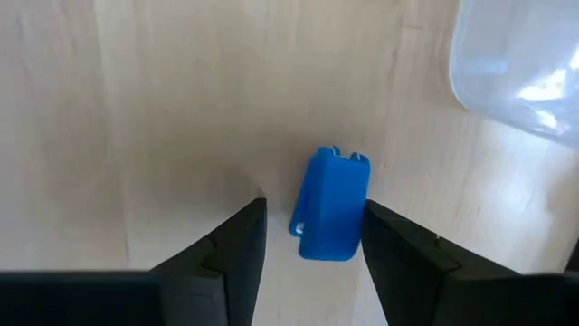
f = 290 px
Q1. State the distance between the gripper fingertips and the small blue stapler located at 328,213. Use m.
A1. 0.011 m

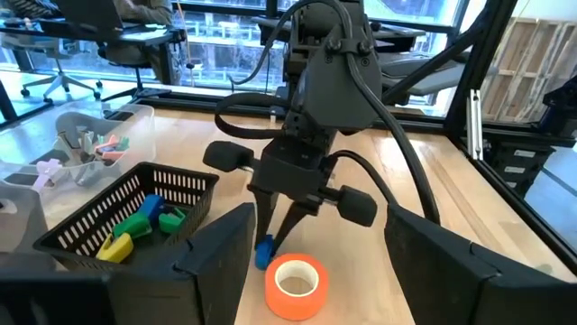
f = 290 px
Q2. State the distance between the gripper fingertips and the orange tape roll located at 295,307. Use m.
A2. 0.195 m

